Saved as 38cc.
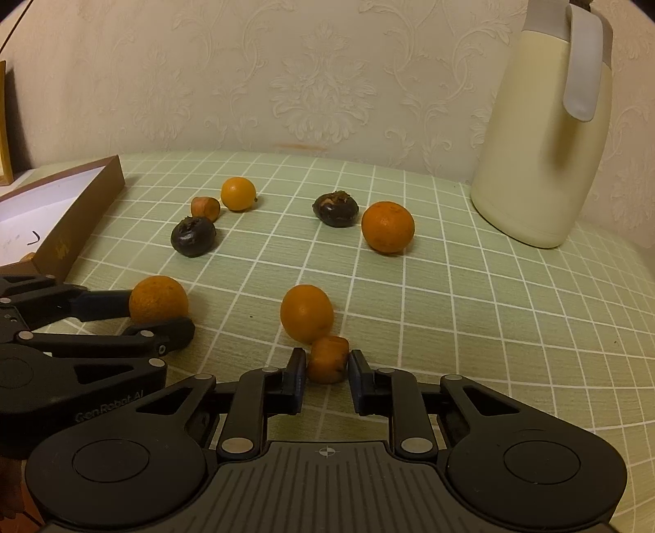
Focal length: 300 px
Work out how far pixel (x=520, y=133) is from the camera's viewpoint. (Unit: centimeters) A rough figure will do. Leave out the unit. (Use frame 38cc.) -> 22
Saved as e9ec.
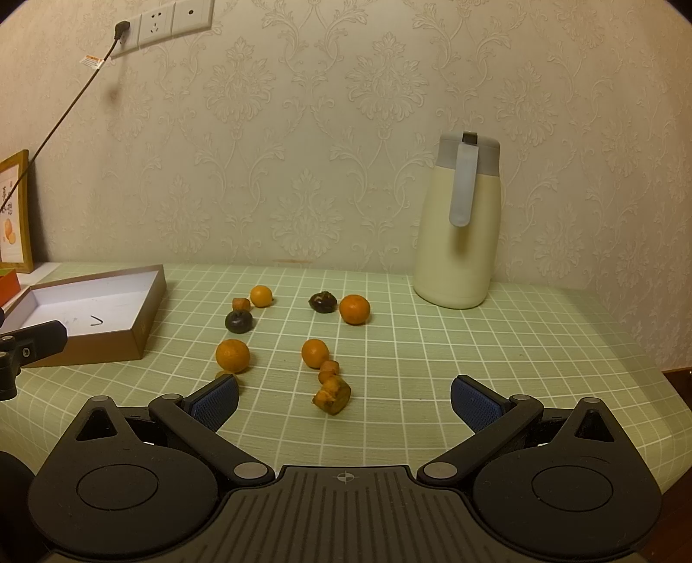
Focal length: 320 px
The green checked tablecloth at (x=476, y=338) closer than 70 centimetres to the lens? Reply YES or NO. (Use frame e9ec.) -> YES
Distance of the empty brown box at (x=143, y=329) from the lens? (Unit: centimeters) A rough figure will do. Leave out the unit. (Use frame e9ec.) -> 38
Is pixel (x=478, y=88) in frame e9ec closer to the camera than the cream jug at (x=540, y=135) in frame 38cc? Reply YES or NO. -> NO
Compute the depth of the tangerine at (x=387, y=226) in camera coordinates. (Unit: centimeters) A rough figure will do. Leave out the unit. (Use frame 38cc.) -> 23
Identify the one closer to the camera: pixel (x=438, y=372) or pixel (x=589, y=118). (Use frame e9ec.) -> pixel (x=438, y=372)
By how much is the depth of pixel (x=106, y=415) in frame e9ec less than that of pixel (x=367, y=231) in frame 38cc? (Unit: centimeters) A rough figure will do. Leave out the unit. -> 17
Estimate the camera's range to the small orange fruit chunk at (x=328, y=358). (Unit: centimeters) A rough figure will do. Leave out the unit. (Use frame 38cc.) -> 14
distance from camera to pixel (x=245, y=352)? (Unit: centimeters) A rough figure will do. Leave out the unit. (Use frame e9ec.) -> 35
